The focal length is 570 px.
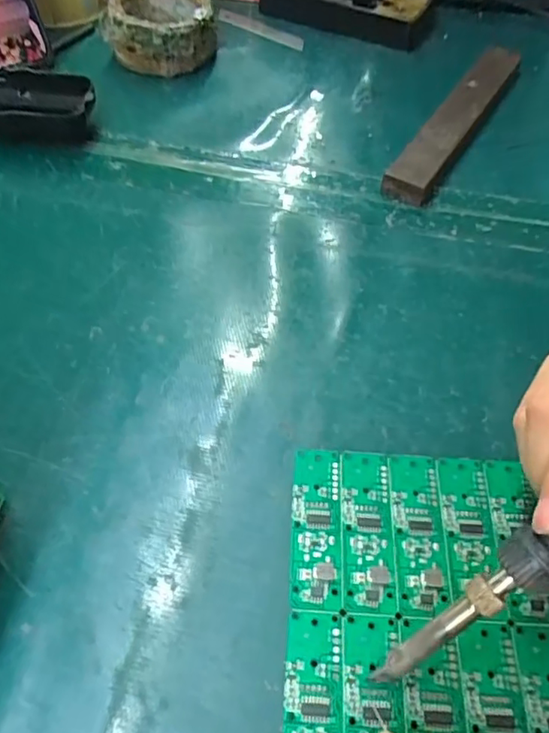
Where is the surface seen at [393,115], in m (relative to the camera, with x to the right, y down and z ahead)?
(0.090, -0.191, 0.428)

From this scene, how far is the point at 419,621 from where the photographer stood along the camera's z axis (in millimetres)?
219

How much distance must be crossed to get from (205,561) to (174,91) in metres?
0.370

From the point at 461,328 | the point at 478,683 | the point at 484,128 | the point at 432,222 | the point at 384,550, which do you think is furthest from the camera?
the point at 484,128

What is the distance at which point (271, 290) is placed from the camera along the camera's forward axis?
330mm

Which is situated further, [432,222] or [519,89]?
[519,89]

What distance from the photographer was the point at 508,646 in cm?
21.5

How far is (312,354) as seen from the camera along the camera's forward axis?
12.09 inches

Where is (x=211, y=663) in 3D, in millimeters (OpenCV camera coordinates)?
(-24, 114, 220)

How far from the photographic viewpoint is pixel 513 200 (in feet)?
1.261

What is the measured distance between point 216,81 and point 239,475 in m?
0.340

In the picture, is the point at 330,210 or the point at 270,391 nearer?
the point at 270,391

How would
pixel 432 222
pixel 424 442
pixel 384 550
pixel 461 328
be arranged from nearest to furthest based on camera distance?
pixel 384 550 → pixel 424 442 → pixel 461 328 → pixel 432 222

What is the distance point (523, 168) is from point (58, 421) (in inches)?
14.48

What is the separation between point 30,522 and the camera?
0.250 metres

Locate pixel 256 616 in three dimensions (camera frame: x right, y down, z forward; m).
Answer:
(-0.007, 0.101, 0.229)

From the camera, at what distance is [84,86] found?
403 mm

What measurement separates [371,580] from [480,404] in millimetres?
113

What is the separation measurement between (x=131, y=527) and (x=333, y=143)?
0.995ft

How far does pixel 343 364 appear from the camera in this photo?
0.997 ft

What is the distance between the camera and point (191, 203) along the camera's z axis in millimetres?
372

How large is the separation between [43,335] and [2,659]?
15.9 cm

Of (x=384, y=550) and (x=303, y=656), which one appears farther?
(x=384, y=550)
